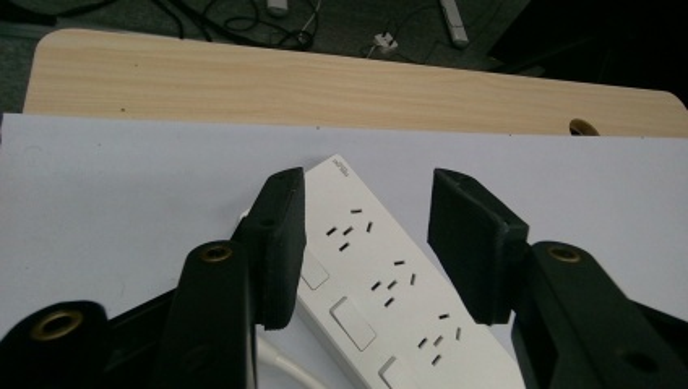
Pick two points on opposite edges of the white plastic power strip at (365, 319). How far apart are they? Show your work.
Real span ≈ 8.6 cm
Opposite edges: (330, 349), (432, 264)
Span in pixels = √((432 - 330)² + (349 - 264)²) = 133 px
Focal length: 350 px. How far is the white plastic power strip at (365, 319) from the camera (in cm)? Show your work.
Distance from the camera = focal length × real span / span in pixels = 350 × 8.6 / 133 = 22.6 cm
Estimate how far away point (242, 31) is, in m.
1.076
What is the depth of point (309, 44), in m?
1.135
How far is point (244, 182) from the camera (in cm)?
24.8
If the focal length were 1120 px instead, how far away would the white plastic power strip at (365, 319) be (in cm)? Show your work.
Distance from the camera = focal length × real span / span in pixels = 1120 × 8.6 / 133 = 72.4 cm
